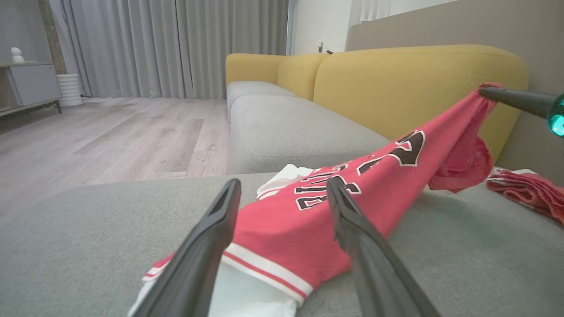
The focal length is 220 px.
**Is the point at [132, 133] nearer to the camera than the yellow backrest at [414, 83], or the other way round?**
The yellow backrest at [414, 83] sits closer.

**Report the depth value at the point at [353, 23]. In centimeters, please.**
The depth is 165.3 centimeters.

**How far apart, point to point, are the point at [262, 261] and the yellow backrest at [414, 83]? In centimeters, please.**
That's roughly 82.9 centimeters.

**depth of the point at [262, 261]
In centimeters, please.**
Its depth is about 18.8 centimeters.

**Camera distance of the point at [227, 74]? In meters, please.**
Around 2.746 meters.

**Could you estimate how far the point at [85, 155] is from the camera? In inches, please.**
49.5 inches, roughly.

